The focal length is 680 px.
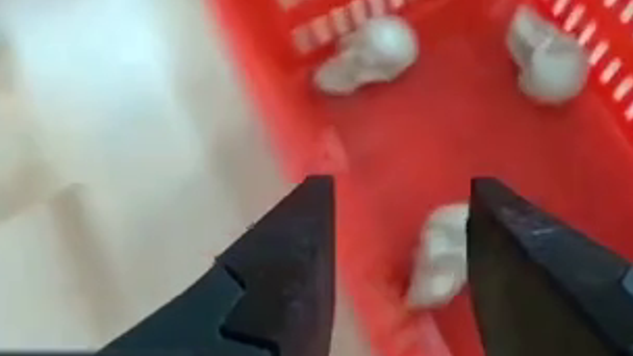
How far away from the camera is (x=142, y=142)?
0.788 feet

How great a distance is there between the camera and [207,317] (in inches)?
2.59

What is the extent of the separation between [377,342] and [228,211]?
0.088 meters

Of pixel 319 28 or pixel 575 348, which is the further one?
pixel 319 28

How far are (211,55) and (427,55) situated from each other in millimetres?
78

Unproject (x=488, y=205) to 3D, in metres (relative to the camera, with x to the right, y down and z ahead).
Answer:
(0.024, 0.004, 0.095)

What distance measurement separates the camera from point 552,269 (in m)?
0.075

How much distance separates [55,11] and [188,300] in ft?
0.732

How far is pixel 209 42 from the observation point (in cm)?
24.7

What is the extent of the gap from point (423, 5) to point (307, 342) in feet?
0.590

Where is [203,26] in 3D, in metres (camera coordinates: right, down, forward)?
(-0.042, -0.057, 0.249)

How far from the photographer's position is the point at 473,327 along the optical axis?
208 mm

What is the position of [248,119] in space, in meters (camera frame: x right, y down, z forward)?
(-0.023, -0.021, 0.237)

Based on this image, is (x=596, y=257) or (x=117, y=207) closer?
(x=596, y=257)

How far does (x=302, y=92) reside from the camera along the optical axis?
233 millimetres

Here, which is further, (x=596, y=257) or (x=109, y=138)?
(x=109, y=138)

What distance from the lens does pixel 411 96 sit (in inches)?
8.97

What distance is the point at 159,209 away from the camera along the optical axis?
23.3 centimetres

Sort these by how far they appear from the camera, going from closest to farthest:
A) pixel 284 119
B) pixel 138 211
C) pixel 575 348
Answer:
pixel 575 348 < pixel 284 119 < pixel 138 211

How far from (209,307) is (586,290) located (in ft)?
0.125

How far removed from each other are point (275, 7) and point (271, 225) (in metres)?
0.130

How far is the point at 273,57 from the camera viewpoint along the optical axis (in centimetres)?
21.8

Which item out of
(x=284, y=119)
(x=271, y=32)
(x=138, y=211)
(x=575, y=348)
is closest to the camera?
(x=575, y=348)
